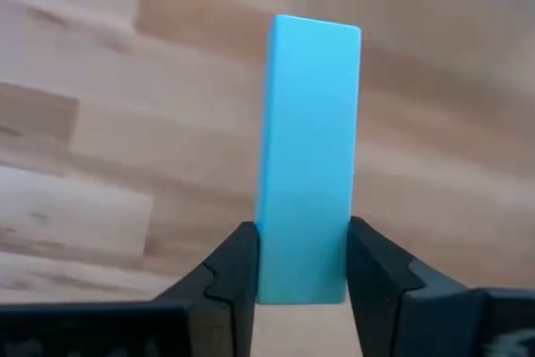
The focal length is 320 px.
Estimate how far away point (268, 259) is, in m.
0.10
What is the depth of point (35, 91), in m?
0.17
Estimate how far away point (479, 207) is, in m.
0.22
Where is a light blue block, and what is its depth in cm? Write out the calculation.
Location: (312, 75)
Edge pixels: (296, 302), (316, 21)
Size in the image = sqrt((316 - 296)^2 + (302 - 21)^2) = 282 px
True size ≈ 8.9 cm
Depth = focal length * true size / size in the image = 320 * 8.9 / 282 = 10.1 cm
